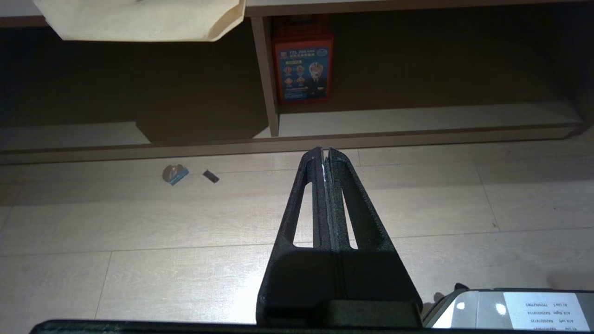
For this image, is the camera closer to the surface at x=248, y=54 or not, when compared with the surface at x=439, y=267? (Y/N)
N
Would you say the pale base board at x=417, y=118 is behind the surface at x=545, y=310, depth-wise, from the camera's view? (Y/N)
Y
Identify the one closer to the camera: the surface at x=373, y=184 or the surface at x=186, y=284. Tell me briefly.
Looks like the surface at x=186, y=284.
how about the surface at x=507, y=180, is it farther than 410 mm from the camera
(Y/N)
Y
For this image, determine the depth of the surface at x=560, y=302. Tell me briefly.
Roughly 421 mm from the viewpoint.
